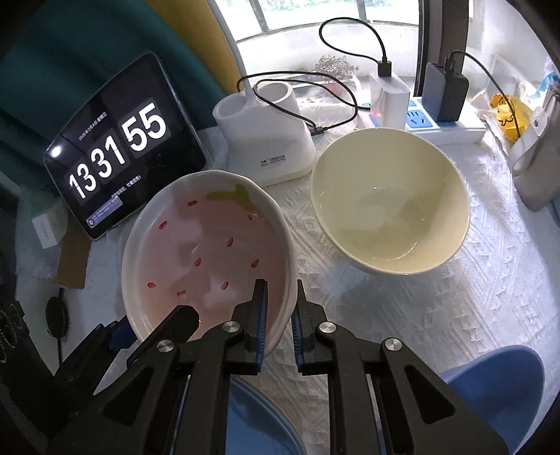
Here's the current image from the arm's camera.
Find out if point <237, 195> is farther than 3.4 in from the camera
Return JSON.
Answer:
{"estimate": true}
What's the as-the-crow-flies distance from point <162, 330> to point <430, 79>, in inches? Return JSON.
Answer:
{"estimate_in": 12.9}
Where along the depth axis is point <439, 289>, counting from the camera, in inches? Return JSON.
Answer:
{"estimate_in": 5.6}
what is distance of point <384, 308> to the camera
Use inches. Return JSON.
Answer:
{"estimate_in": 6.0}
